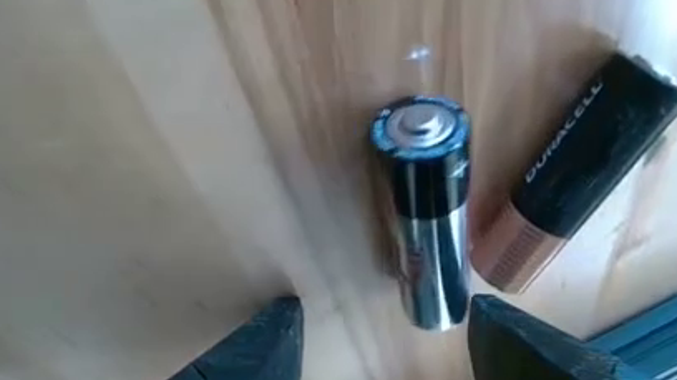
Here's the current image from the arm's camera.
How much farther from the camera is pixel (x=609, y=256) than the silvery battery at (x=423, y=209)? Answer in m. 0.059
What's the straight distance from the silvery battery at (x=423, y=209) over to pixel (x=442, y=284)? Answer in m. 0.022
How much extra distance from the camera does pixel (x=389, y=312) have compared with the black-and-copper battery at (x=578, y=166)? Answer in m. 0.024
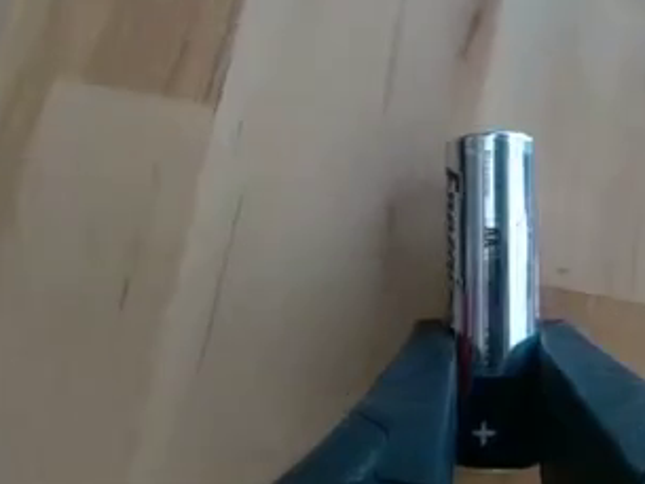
What's the straight distance from pixel (x=117, y=5) over to the silvery AA battery at (x=489, y=256)? Answer in m. 0.066
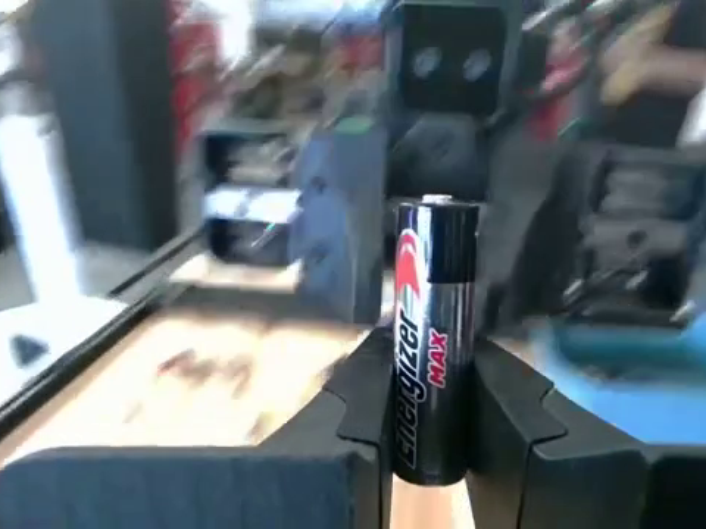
What's the straight distance from the silver-and-black battery at (x=433, y=346) over to pixel (x=246, y=193)? Answer in m. 0.125
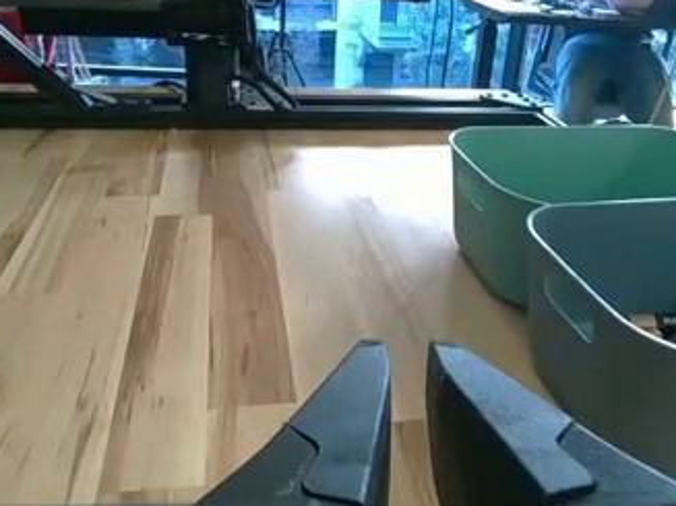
What's the straight distance from pixel (x=127, y=180) over to pixel (x=360, y=224)? Answer in m. 0.210
